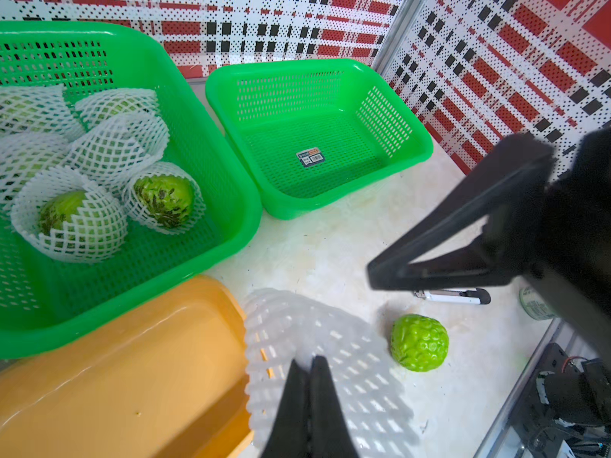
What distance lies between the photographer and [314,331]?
0.109 metres

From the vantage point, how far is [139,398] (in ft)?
0.874

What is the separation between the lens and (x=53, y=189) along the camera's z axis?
0.254 m

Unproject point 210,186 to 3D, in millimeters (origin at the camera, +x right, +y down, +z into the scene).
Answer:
(-134, -56, 365)

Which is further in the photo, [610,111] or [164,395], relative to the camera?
[610,111]

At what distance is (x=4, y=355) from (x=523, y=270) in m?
0.332

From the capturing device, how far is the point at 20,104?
0.959ft

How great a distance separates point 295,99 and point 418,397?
0.516 meters

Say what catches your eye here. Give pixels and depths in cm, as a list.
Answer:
- yellow tray (95, 377): 26.2 cm
- green basket (246, 222): 29.5 cm
- sticker (309, 156): 49.9 cm

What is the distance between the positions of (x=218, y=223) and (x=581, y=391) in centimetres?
55.6

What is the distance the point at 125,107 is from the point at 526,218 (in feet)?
1.387

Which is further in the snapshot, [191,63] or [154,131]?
[191,63]

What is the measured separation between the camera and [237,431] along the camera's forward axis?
254mm

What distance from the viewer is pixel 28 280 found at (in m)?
0.271

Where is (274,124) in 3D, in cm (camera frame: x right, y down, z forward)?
(-6.1, -19.5, 51.0)

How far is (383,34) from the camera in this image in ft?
2.327

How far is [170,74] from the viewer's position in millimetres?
357

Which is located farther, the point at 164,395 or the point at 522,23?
the point at 522,23
